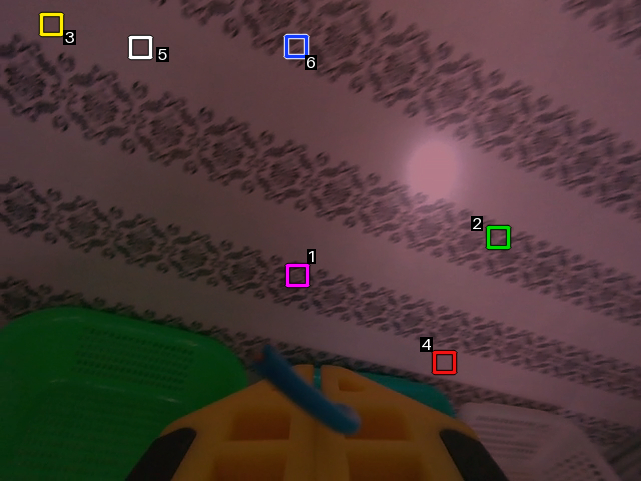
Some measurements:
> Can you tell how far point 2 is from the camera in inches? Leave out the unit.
18.6
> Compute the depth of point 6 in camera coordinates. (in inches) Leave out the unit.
13.4
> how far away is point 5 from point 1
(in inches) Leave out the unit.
11.1
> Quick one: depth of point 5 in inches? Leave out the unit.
13.0
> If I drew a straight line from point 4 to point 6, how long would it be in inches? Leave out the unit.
18.8
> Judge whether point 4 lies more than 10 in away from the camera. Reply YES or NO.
YES.
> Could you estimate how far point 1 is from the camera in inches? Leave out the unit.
18.8
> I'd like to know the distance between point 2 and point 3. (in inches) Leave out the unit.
19.4
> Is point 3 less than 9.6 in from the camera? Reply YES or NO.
NO.
